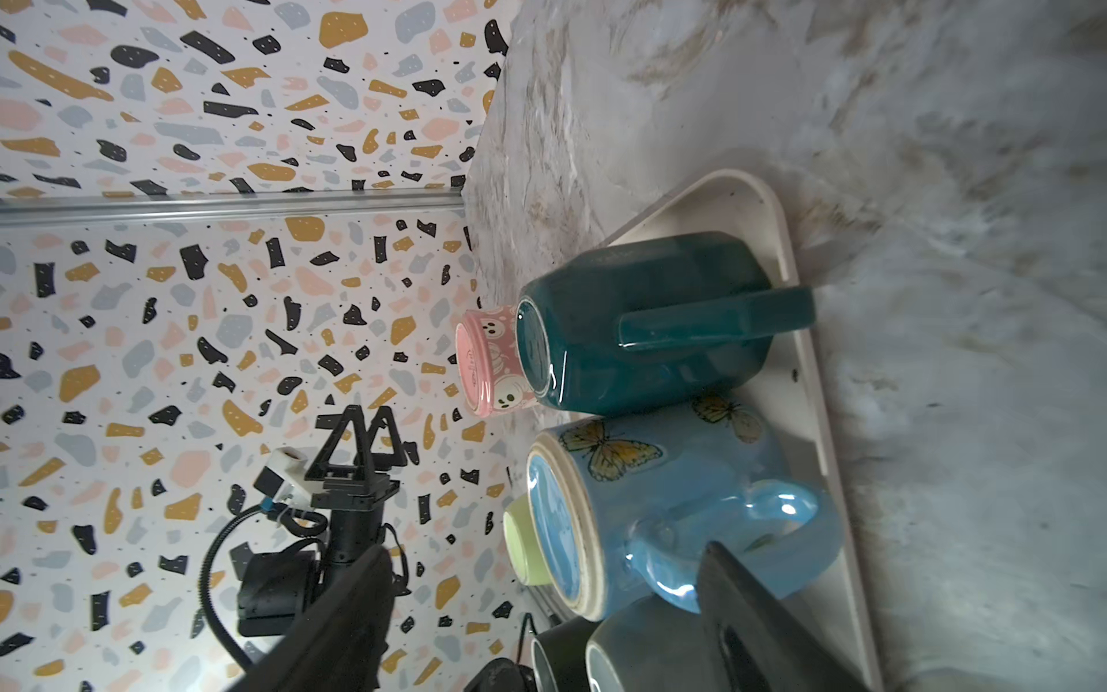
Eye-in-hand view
- distance from camera to the pink mug located at (493, 380): 29.5 cm
- width across the teal handle located at (751, 315): 1.6 cm
- the teal handle located at (751, 315) camera depth: 14.1 cm
- measured depth of the blue mug located at (651, 484): 17.2 cm
